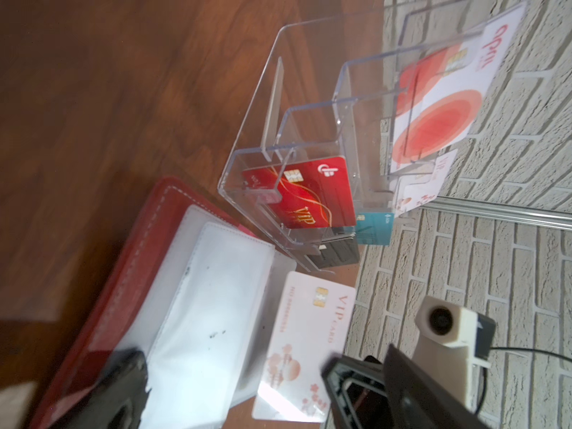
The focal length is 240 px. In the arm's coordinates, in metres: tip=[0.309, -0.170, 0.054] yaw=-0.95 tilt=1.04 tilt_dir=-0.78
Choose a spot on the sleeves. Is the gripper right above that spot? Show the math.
Sleeves: at (219, 296)
Spot straight below the gripper: (205, 332)
Gap right in the image ≈ 0.010 m
Gap up in the image ≈ 0.011 m
Image right, in the arm's axes = (cos(yaw), sin(yaw)) = (cos(-0.95), sin(-0.95)) = (0.582, -0.813)
Image up, in the arm's axes = (-sin(yaw), cos(yaw)) = (0.813, 0.582)
Move = gap right × image right + gap up × image up = 0.010 × (0.582, -0.813) + 0.011 × (0.813, 0.582) = (0.015, -0.002) m
Target = tip + move = (0.309, -0.170) + (0.015, -0.002) = (0.324, -0.172) m
Length of the move = √(0.015² + (-0.002)²) = 0.015 m
Lined up (within 0.02 m)? 0.015 < 0.02, so yes
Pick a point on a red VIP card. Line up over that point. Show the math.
Red VIP card: at (300, 196)
Spot straight below the gripper: (205, 332)
Gap right in the image ≈ 0.074 m
Gap up in the image ≈ 0.045 m
Image right, in the arm's axes = (cos(yaw), sin(yaw)) = (cos(-0.95), sin(-0.95)) = (0.582, -0.813)
Image up, in the arm's axes = (-sin(yaw), cos(yaw)) = (0.813, 0.582)
Move = gap right × image right + gap up × image up = 0.074 × (0.582, -0.813) + 0.045 × (0.813, 0.582) = (0.080, -0.034) m
Target = tip + move = (0.309, -0.170) + (0.080, -0.034) = (0.389, -0.204) m
Length of the move = √(0.080² + (-0.034)²) = 0.087 m
Lined up before moving (within 0.02 m)? 0.087 ≥ 0.02, so no
